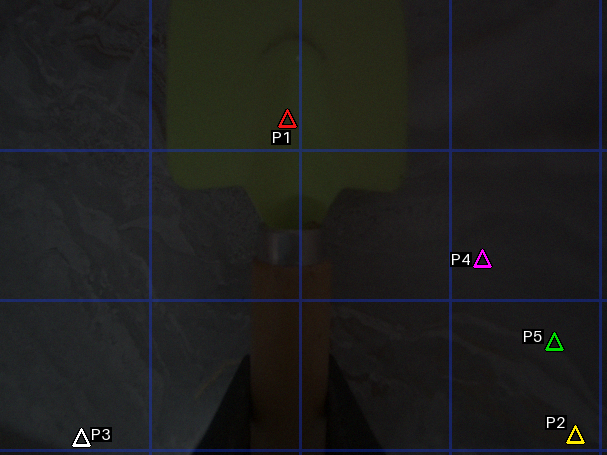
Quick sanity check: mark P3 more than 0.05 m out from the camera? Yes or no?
yes
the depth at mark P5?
0.090 m
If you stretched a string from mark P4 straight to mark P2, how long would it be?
0.058 m
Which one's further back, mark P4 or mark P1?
mark P4
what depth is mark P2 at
0.088 m
